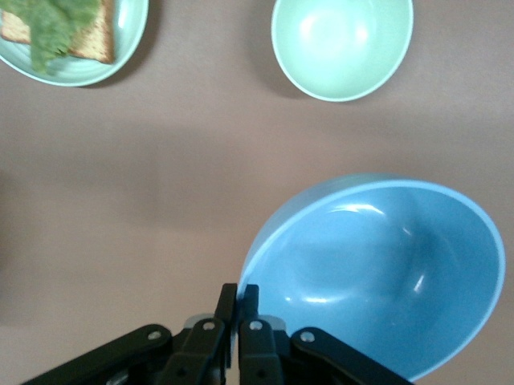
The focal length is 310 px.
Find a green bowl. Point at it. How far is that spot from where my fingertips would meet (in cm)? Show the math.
Where the fingertips would meet: at (239, 313), depth ≈ 16.4 cm
Green bowl: at (340, 48), depth ≈ 34.3 cm
Ahead = object depth - fingertip depth = 34.3 - 16.4 = 17.9 cm
Right of the fingertips ≈ 10.0 cm
Down from the fingertips ≈ -22.6 cm
Total distance = √(ahead² + right² + down²) = √(17.9² + 10.0² + (-22.6)²) = 30.5 cm
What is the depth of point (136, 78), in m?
0.37
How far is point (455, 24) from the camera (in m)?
0.34
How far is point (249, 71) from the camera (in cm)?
36.3
